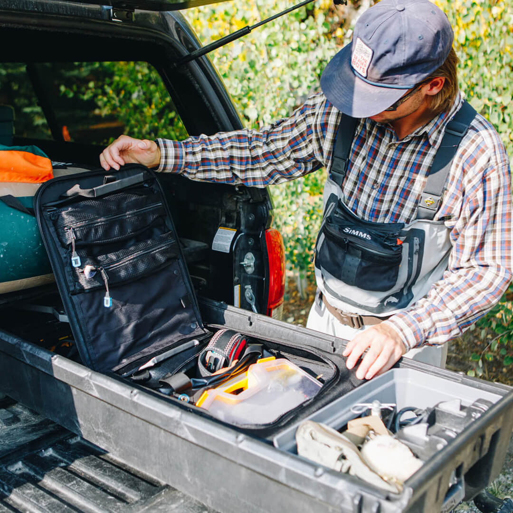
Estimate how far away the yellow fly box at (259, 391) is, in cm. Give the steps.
Endpoints: (196, 405), (322, 383)
Actual size ≈ 36.8 cm
Size in pixels = sqrt((322 - 196)^2 + (405 - 383)^2) = 128 px
Focal length ≈ 570 px
Distance from the camera = focal length * actual size / size in pixels = 570 * 36.8 / 128 = 163.9 cm
